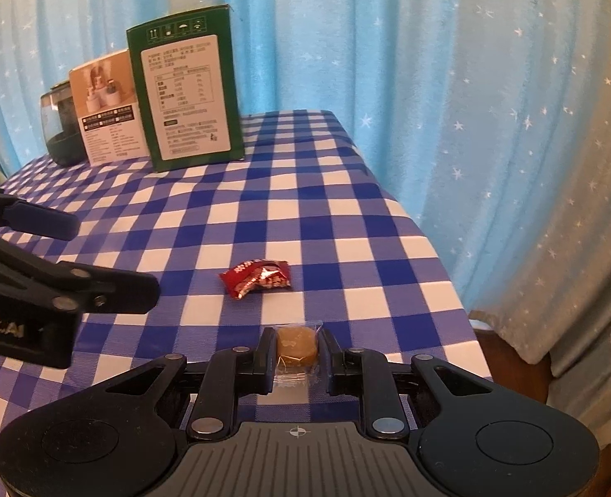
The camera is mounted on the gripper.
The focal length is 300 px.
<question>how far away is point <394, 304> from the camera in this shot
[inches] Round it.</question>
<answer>roughly 8 inches</answer>
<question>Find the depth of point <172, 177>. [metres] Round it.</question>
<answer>roughly 0.36 metres</answer>
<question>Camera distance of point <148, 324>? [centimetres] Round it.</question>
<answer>roughly 19 centimetres</answer>
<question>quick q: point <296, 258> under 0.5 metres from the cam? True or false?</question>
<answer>true</answer>
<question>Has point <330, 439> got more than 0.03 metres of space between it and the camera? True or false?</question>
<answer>true</answer>
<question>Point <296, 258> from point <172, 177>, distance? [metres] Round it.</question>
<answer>roughly 0.22 metres</answer>
